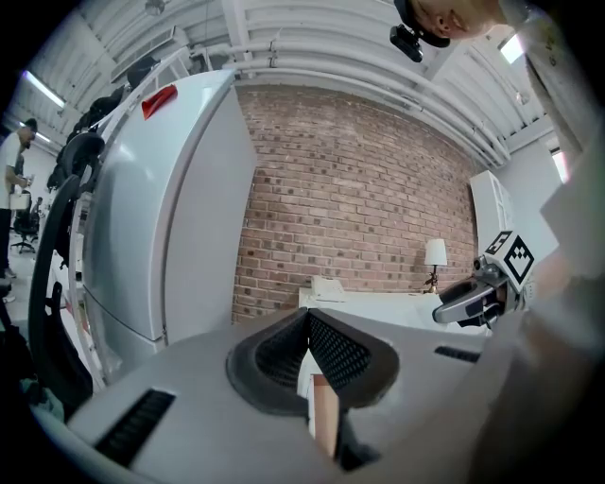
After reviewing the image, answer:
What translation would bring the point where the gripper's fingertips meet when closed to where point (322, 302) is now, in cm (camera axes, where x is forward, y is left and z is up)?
(45.9, -7.0, -20.9)

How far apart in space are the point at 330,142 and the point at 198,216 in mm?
980

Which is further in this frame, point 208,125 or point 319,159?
point 319,159

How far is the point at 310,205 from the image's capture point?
33.60 inches

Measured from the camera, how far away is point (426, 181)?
3.089 ft

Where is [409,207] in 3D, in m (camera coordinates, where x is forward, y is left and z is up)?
(0.901, -0.781, 0.241)

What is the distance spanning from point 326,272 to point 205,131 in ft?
2.741

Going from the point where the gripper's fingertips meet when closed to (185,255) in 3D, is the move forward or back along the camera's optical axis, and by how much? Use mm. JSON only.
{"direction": "forward", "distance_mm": 222}

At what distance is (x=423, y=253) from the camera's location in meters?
0.876

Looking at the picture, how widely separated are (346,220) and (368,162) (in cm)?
49.5

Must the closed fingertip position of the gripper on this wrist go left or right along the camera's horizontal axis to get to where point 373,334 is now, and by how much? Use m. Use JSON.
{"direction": "right", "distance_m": 0.025}

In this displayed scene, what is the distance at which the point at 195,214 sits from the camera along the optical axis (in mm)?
353

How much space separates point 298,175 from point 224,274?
71.5 cm

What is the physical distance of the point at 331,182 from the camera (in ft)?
2.875

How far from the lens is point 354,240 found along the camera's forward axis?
850 mm

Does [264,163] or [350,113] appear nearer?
[264,163]

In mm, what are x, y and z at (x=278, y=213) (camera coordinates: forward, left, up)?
(837, 155, 161)

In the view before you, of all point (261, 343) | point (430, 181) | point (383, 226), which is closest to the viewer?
point (261, 343)

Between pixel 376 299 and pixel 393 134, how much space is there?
1344mm

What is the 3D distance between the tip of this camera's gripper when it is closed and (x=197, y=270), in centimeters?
45.1

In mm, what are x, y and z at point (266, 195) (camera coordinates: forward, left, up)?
(842, 235, 277)

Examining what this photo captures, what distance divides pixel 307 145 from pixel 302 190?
0.362 m

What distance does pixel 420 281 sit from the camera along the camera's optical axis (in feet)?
2.804

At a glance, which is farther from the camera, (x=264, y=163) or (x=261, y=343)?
(x=264, y=163)

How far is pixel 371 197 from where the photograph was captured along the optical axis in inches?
34.88

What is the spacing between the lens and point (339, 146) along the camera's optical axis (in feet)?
2.981

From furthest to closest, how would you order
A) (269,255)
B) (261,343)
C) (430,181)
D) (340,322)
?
(430,181), (269,255), (340,322), (261,343)
